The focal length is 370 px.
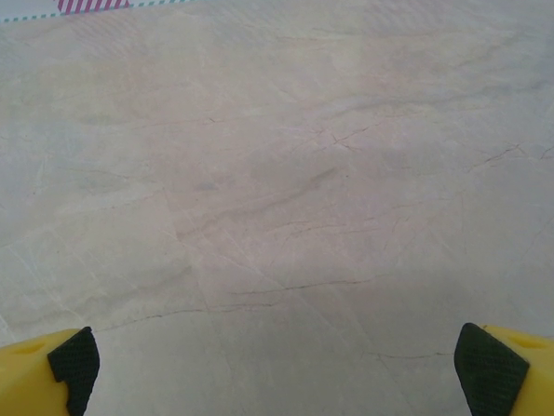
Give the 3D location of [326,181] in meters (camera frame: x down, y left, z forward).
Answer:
(-0.015, -0.028, 0.206)

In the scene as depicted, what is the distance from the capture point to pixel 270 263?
179 millimetres

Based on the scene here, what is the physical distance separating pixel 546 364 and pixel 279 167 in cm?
16.6

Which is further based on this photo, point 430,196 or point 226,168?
point 226,168

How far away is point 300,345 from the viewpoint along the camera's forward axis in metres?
0.153

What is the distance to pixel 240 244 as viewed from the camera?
0.188 metres

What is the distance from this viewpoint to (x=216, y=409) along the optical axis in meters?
0.142

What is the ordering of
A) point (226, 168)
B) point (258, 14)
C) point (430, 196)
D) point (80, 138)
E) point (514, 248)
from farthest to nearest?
point (258, 14) → point (80, 138) → point (226, 168) → point (430, 196) → point (514, 248)

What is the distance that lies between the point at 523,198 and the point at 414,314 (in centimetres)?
8.7

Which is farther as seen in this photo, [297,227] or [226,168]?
[226,168]

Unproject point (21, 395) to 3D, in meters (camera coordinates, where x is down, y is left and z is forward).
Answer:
(0.034, 0.047, 0.066)

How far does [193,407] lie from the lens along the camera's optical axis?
14.4cm

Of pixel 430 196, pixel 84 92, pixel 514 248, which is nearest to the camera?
pixel 514 248

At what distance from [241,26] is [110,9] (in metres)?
0.168

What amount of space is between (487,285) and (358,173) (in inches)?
3.32

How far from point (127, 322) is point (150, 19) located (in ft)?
1.038

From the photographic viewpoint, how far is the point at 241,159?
225 millimetres

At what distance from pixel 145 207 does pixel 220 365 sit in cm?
10.3

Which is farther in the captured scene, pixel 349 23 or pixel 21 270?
pixel 349 23

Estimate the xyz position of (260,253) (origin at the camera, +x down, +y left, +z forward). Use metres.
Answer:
(0.023, 0.008, 0.183)

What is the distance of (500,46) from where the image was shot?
264 millimetres

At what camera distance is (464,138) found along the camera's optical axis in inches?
8.42

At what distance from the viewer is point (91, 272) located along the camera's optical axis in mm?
188
